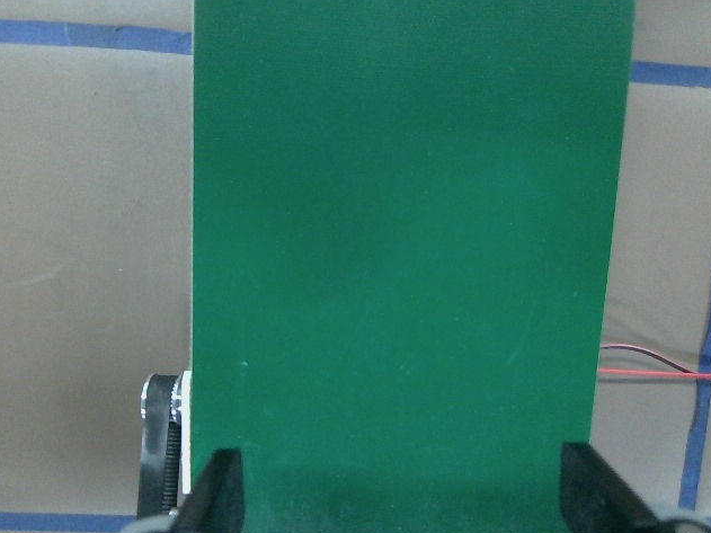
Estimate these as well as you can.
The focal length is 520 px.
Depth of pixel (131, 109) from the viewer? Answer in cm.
24.4 cm.
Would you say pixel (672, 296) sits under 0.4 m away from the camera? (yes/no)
Yes.
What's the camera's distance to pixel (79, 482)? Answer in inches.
10.5 in.
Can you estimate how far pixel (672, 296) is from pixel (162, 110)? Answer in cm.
26.8 cm.
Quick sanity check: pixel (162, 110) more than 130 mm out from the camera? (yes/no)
Yes.
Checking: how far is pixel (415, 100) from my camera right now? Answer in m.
0.179 m.
